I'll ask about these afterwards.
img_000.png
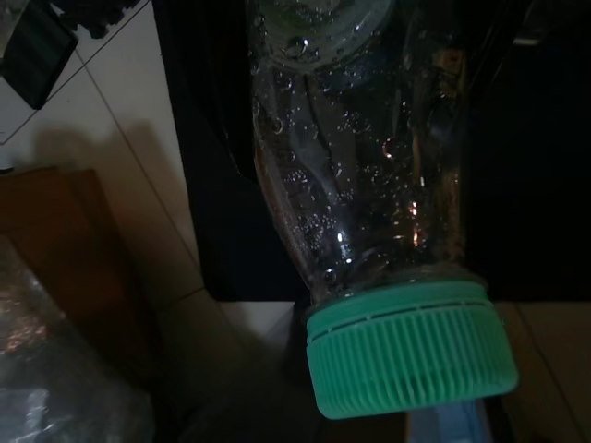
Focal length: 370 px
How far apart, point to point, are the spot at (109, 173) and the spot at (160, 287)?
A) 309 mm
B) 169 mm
A

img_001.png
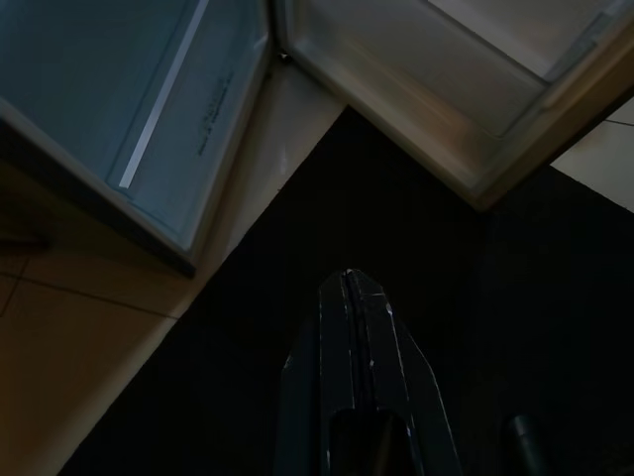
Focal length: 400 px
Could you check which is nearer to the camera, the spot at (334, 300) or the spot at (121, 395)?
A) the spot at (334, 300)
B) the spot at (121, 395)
A

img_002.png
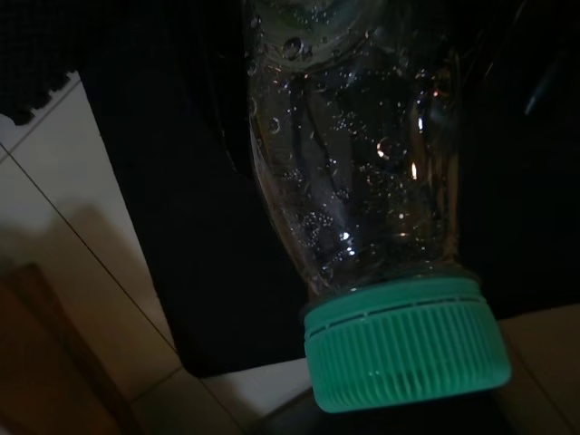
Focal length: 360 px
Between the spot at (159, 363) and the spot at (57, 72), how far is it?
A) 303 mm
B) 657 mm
B

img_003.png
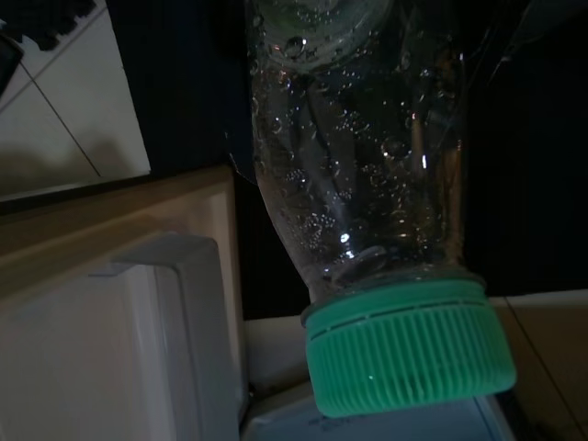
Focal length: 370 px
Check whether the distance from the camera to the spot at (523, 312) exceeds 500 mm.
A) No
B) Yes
B

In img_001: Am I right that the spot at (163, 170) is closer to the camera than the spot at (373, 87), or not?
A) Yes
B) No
A

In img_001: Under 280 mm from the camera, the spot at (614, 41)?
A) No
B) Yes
A

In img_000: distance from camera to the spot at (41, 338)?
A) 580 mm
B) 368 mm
A

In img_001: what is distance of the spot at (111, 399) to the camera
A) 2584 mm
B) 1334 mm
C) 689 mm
C

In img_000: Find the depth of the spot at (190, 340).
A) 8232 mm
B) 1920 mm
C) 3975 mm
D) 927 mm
D

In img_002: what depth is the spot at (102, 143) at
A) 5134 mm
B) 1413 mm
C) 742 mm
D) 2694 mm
C

